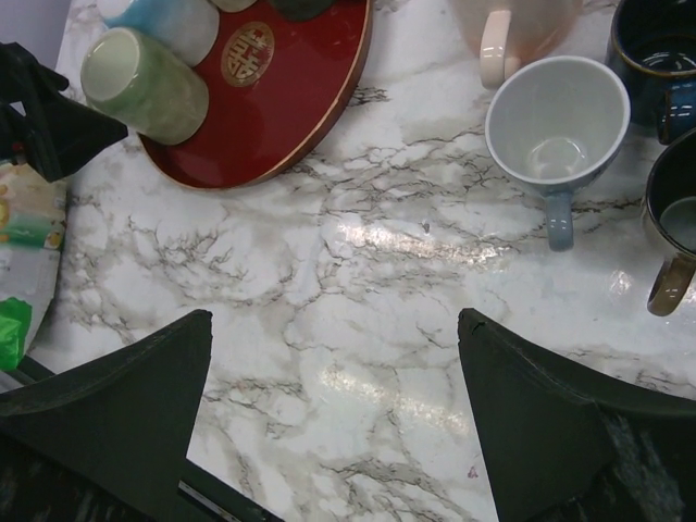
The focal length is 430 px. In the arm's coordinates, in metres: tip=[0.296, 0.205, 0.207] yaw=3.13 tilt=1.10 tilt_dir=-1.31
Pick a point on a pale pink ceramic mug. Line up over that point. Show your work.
Pale pink ceramic mug: pixel (511, 33)
Where the gripper would land: (462, 327)
Error right in the image ≈ 0.055 m
Error up in the image ≈ 0.183 m
Image right, in the arm's axes = (cos(yaw), sin(yaw)) = (cos(3.13), sin(3.13)) = (-1.000, 0.012)
Image up, in the arm's axes = (-sin(yaw), cos(yaw)) = (-0.012, -1.000)
Move = error right × image right + error up × image up = 0.055 × (-1.000, 0.012) + 0.183 × (-0.012, -1.000) = (-0.057, -0.182) m
Goal = tip + move = (0.296, 0.205) + (-0.057, -0.182) = (0.239, 0.023) m
Distance to move = √((-0.057)² + (-0.182)²) = 0.191 m
Already lined up (within 0.02 m)? 0.191 ≥ 0.02, so no
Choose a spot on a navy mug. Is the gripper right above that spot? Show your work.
Navy mug: pixel (650, 53)
Where the gripper would land: (462, 327)
Error right in the image ≈ 0.133 m
Error up in the image ≈ 0.170 m
Image right, in the arm's axes = (cos(yaw), sin(yaw)) = (cos(3.13), sin(3.13)) = (-1.000, 0.012)
Image up, in the arm's axes = (-sin(yaw), cos(yaw)) = (-0.012, -1.000)
Move = error right × image right + error up × image up = 0.133 × (-1.000, 0.012) + 0.170 × (-0.012, -1.000) = (-0.135, -0.168) m
Goal = tip + move = (0.296, 0.205) + (-0.135, -0.168) = (0.161, 0.037) m
Distance to move = √((-0.135)² + (-0.168)²) = 0.216 m
Lined up (within 0.02 m)? 0.216 ≥ 0.02, so no
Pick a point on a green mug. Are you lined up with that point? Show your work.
Green mug: pixel (136, 82)
Where the gripper would land: (462, 327)
Error right in the image ≈ -0.255 m
Error up in the image ≈ 0.220 m
Image right, in the arm's axes = (cos(yaw), sin(yaw)) = (cos(3.13), sin(3.13)) = (-1.000, 0.012)
Image up, in the arm's axes = (-sin(yaw), cos(yaw)) = (-0.012, -1.000)
Move = error right × image right + error up × image up = -0.255 × (-1.000, 0.012) + 0.220 × (-0.012, -1.000) = (0.252, -0.223) m
Goal = tip + move = (0.296, 0.205) + (0.252, -0.223) = (0.548, -0.018) m
Distance to move = √(0.252² + (-0.223)²) = 0.337 m
Lined up (within 0.02 m)? 0.337 ≥ 0.02, so no
